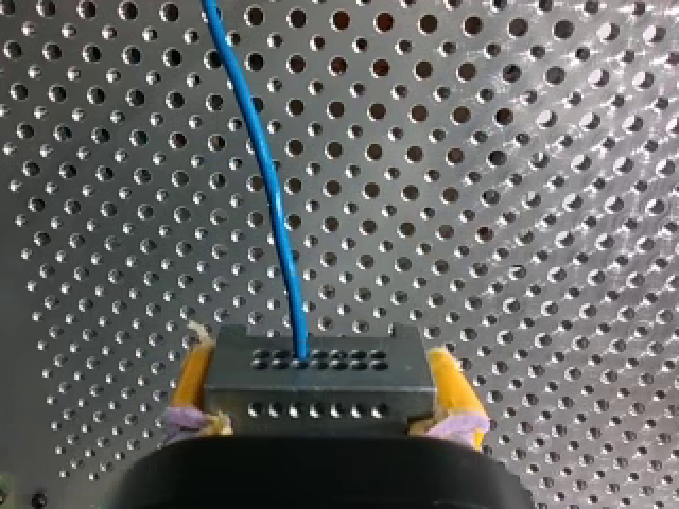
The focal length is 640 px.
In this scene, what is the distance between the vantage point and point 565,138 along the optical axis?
1.047ft

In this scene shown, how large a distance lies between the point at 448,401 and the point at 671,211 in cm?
25.9

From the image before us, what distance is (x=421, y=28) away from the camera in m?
0.301

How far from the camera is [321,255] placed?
0.347 metres

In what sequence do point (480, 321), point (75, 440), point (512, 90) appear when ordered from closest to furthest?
point (512, 90) → point (480, 321) → point (75, 440)

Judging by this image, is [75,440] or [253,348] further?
[75,440]

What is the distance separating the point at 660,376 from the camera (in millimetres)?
365

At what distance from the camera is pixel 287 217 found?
13.34 inches

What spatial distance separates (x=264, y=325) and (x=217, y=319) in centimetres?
2.7

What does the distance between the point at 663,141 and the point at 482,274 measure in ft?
0.347

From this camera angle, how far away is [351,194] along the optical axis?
0.333 m

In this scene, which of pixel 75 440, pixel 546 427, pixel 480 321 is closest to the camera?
pixel 480 321

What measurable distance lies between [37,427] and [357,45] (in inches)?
12.23

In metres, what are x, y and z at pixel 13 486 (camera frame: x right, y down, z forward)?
(-0.224, 0.160, 0.428)

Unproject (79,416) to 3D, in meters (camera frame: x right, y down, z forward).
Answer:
(-0.166, 0.104, 0.401)

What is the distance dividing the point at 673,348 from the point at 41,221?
354mm

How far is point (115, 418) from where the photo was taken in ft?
1.309

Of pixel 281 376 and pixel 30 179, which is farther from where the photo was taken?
pixel 30 179

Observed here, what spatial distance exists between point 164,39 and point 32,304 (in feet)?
0.576

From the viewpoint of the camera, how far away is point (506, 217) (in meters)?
0.337

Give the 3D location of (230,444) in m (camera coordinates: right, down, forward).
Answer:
(-0.014, 0.024, 0.080)

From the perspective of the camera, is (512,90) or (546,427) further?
(546,427)

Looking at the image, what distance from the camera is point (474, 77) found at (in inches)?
12.09
